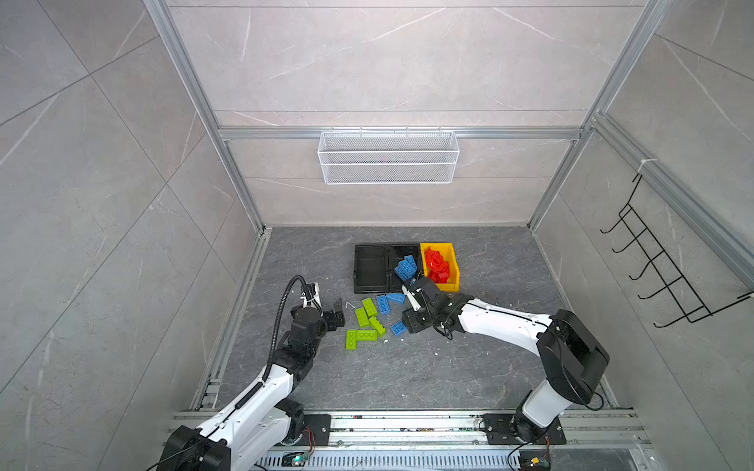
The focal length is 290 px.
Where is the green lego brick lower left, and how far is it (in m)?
(351, 335), 0.920 m
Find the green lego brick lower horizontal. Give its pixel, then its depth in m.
(361, 335), 0.914 m
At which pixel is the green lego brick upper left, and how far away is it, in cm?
(363, 321), 93.5 cm
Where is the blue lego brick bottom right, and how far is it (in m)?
(409, 259), 1.085 m
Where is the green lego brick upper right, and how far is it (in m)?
(370, 308), 0.959 m
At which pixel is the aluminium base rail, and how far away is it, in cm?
(355, 437), 74.1 cm
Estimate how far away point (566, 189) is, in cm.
108.2
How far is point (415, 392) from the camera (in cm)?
81.1
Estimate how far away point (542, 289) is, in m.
1.037
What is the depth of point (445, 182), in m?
0.969
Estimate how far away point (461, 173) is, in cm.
106.6
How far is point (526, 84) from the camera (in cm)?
84.6
